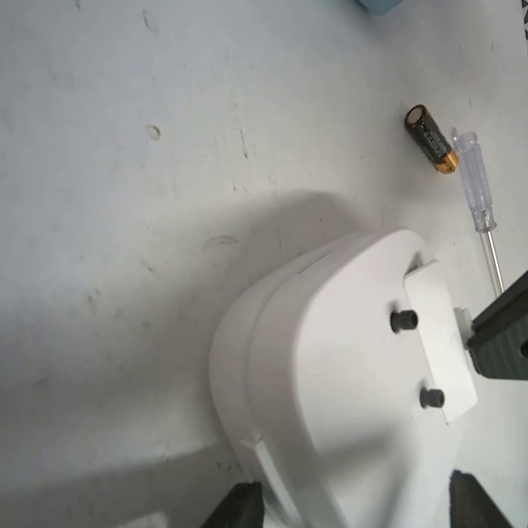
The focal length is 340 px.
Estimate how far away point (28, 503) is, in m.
0.068
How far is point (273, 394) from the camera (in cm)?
8.6
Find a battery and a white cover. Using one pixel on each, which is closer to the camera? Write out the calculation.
Battery: pixel (431, 145), depth: about 21.4 cm
White cover: pixel (441, 352), depth: about 12.7 cm
Comparison: 12.7 < 21.4
Closer to the camera: white cover
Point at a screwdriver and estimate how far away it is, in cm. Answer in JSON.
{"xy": [475, 185], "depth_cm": 27.3}
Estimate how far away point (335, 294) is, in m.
0.094
